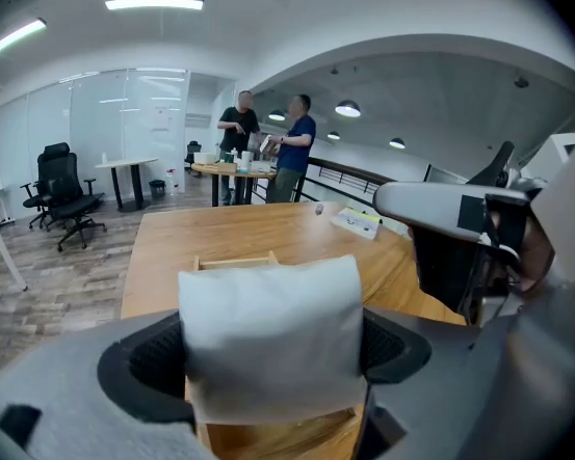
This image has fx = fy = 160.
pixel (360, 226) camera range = 2 feet.
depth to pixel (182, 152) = 8 feet.
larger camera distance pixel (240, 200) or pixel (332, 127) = Pixel (332, 127).
